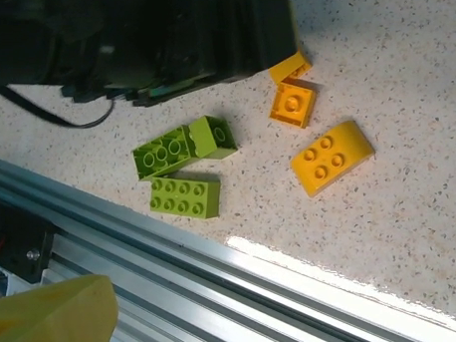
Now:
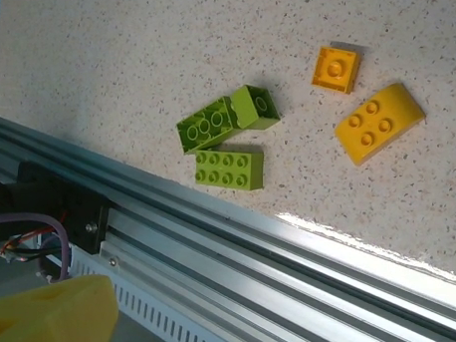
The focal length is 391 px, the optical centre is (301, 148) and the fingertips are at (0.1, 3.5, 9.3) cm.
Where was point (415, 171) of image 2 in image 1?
[365, 204]
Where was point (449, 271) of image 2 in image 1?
[395, 298]
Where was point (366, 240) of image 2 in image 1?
[318, 269]
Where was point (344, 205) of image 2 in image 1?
[298, 235]
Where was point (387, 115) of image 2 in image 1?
[340, 150]
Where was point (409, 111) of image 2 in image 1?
[360, 147]
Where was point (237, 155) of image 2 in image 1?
[194, 183]
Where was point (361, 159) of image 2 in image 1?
[315, 190]
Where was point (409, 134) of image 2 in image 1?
[360, 168]
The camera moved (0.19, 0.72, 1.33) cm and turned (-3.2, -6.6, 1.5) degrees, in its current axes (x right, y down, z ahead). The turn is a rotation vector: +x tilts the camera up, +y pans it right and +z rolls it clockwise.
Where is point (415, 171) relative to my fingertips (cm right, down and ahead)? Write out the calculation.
Same point in image 1: (365, 204)
Lens distortion: small, but the shift is too small to rely on once the turn is undone
Depth ≈ 28.1 cm
Right of the camera = (x - centre x) · depth / focal length = (415 - 301) · 28.1 / 391 = 8.2 cm
Down from the camera = (y - centre y) · depth / focal length = (171 - 148) · 28.1 / 391 = 1.7 cm
Offset = (right, down, depth) - fingertips = (8.2, 1.7, 28.1) - (0.1, 3.5, 9.3) = (8.1, -1.8, 18.8) cm
Between the fingers? no
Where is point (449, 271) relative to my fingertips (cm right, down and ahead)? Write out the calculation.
Same point in image 1: (395, 298)
Lens distortion: small
With the camera's turn undone = (395, 298) rotated by (3.2, 6.6, -1.5) degrees = (446, 275)
Disparity in y = 275 - 271 = 4 px, too small to triangulate
Depth ≈ 27.0 cm
Right of the camera = (x - centre x) · depth / focal length = (449 - 301) · 27.0 / 391 = 10.2 cm
Down from the camera = (y - centre y) · depth / focal length = (271 - 148) · 27.0 / 391 = 8.5 cm
Offset = (right, down, depth) - fingertips = (10.2, 8.5, 27.0) - (0.1, 3.5, 9.3) = (10.1, 5.0, 17.7) cm
Between the fingers? no
